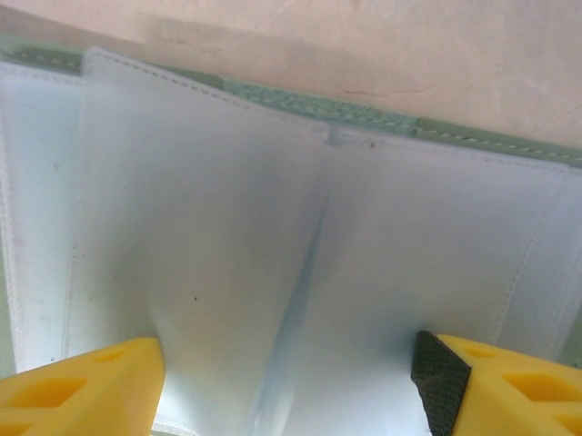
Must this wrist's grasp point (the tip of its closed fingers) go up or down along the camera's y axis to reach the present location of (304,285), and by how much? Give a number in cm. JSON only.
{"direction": "up", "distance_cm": 1.9}

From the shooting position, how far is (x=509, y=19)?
0.073 metres

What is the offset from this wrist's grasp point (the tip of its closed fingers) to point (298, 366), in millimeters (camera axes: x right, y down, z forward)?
(2, 4, 1)

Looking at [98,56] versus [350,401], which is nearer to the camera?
[98,56]

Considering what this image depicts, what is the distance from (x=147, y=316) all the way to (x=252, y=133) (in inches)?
2.06

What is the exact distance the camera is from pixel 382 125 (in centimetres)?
8.0

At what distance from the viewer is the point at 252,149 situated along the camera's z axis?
0.078 metres

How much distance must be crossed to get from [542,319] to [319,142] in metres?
0.075

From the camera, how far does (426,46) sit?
0.075 metres

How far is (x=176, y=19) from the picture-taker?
0.249ft

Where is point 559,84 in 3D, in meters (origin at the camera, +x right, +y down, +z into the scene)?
(0.059, -0.029, 0.076)

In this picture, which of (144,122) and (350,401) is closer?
(144,122)

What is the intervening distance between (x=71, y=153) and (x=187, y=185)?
0.088ft

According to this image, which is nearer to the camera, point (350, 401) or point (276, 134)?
point (276, 134)

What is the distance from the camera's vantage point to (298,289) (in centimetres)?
8.7

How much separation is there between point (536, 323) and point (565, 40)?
0.224 feet

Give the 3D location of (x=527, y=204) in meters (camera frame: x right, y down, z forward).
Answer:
(0.057, -0.003, 0.084)

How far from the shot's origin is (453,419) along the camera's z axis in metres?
0.075

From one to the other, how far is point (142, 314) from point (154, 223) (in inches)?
0.96

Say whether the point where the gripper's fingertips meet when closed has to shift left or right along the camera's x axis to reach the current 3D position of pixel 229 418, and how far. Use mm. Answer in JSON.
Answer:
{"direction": "left", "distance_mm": 18}

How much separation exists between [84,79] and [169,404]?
8.6 cm

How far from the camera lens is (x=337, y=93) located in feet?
0.258

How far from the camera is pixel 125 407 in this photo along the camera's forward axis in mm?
73

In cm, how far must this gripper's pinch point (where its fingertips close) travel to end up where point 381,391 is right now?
2.8

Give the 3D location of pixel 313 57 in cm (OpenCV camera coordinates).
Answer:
(0.6, -3.5, 7.7)
